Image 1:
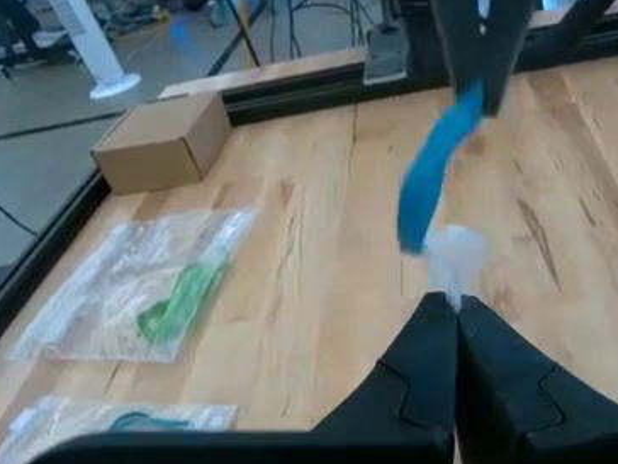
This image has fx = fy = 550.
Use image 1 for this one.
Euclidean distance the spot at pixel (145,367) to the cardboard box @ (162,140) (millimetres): 256
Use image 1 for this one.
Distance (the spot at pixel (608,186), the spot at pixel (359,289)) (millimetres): 207
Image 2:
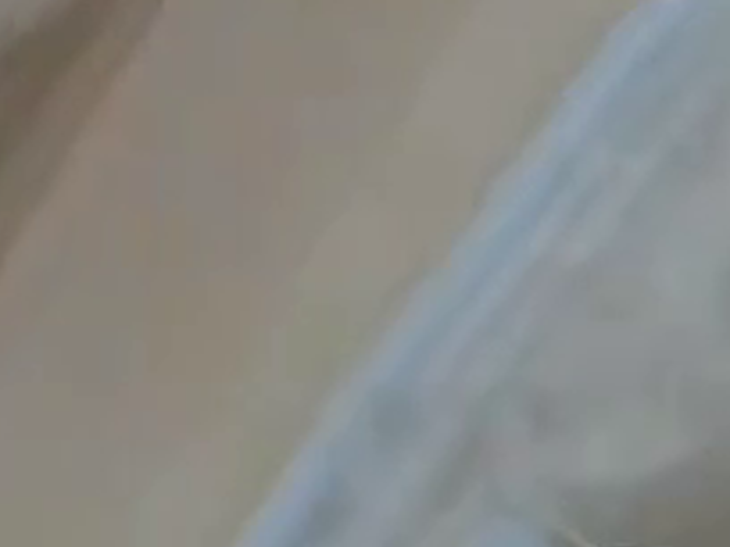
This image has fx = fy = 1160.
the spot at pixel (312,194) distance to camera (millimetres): 144
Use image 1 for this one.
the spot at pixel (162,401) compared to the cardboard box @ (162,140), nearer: spot at pixel (162,401)
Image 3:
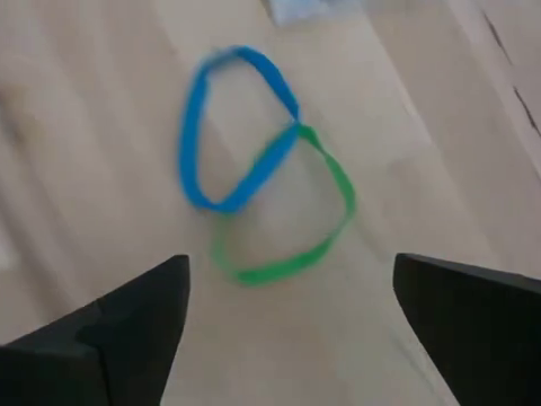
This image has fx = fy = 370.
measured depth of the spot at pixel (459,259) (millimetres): 165
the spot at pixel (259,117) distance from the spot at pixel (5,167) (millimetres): 99
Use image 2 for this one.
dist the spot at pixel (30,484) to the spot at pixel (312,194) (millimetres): 49
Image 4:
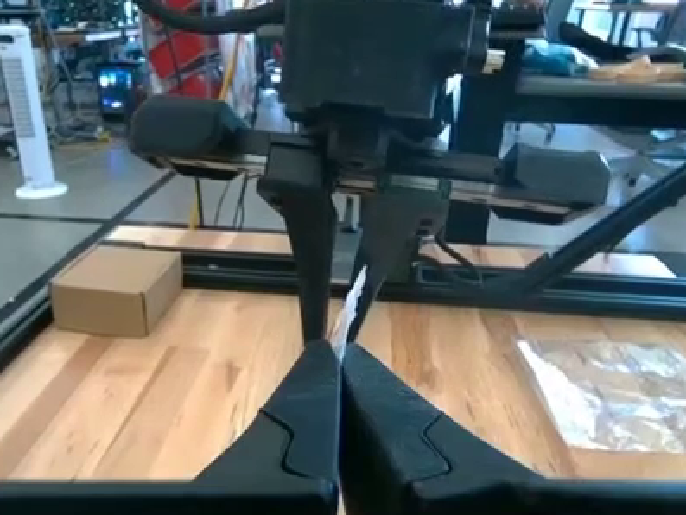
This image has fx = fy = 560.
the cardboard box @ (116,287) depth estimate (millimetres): 541
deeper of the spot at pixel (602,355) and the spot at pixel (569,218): spot at pixel (602,355)
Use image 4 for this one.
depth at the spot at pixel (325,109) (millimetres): 177
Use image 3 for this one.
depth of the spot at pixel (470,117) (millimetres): 174
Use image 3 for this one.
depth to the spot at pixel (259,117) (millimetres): 153
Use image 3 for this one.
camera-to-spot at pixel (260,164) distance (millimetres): 151
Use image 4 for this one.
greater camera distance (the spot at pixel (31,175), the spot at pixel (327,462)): spot at pixel (31,175)
